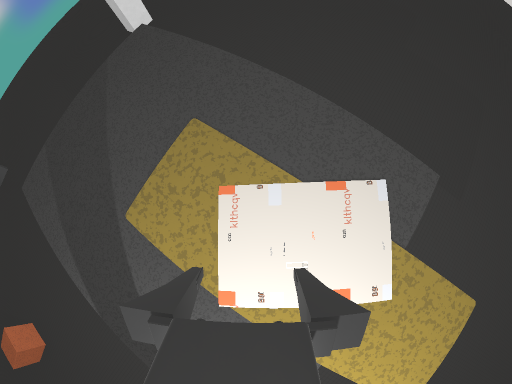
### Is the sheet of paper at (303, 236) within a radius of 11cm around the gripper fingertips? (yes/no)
No

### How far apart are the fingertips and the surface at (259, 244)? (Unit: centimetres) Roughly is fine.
Looks like 24cm.

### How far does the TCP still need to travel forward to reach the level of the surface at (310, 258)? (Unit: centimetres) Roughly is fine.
About 20cm along the axis.

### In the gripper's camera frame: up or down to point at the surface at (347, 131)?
Go up to aim at the surface at (347, 131).

